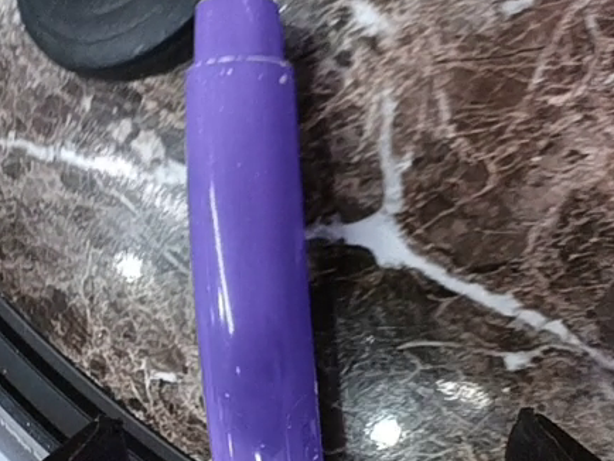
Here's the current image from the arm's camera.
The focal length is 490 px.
Work out how far the surface at (324, 446) is from the camera's viewpoint.

156 mm

So how far away from us is the surface at (368, 225) in this picture?

143 mm

What is the distance between the surface at (368, 225) and the surface at (484, 251), measured point to point?

35 mm

